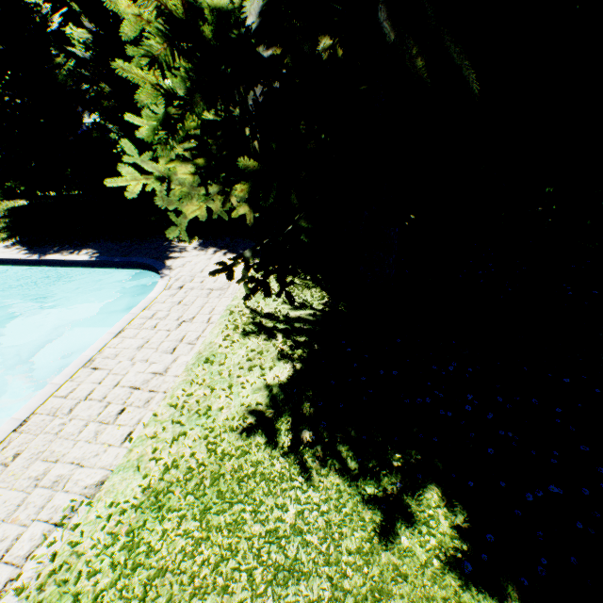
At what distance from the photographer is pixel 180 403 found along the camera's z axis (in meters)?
5.64

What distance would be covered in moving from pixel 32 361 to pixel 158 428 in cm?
846

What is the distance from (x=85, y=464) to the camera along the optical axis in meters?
4.78

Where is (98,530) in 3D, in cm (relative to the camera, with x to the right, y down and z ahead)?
(-269, 304, 399)

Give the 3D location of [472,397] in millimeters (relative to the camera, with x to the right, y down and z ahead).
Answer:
(3004, 1680, 5297)

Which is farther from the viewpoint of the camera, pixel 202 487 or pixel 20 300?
pixel 20 300

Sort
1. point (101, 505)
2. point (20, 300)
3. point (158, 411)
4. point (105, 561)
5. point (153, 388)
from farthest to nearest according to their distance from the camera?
point (20, 300) → point (153, 388) → point (158, 411) → point (101, 505) → point (105, 561)

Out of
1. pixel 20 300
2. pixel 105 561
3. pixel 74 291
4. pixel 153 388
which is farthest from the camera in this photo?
pixel 20 300

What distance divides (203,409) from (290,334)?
2510mm

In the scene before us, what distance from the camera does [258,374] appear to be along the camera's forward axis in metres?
6.12

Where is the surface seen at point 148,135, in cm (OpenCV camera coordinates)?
(-253, -275, 498)

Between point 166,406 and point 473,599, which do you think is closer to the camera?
point 473,599

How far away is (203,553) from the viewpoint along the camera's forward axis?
145 inches

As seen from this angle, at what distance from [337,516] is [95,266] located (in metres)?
12.5

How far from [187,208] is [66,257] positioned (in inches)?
361

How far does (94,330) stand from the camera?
11.5m

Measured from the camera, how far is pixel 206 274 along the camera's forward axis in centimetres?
1002

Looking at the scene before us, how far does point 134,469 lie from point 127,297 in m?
9.56

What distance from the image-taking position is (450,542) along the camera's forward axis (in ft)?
11.9

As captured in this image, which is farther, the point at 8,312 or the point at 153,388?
the point at 8,312

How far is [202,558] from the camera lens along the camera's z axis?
3.67 meters

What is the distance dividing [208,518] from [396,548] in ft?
7.78

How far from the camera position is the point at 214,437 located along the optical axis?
497 cm
